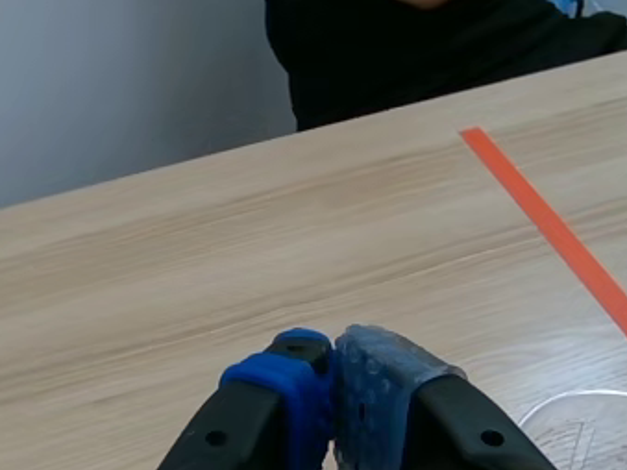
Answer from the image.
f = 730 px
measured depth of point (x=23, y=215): 62.8 cm.
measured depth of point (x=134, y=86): 98.9 cm.
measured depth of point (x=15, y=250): 59.1 cm.
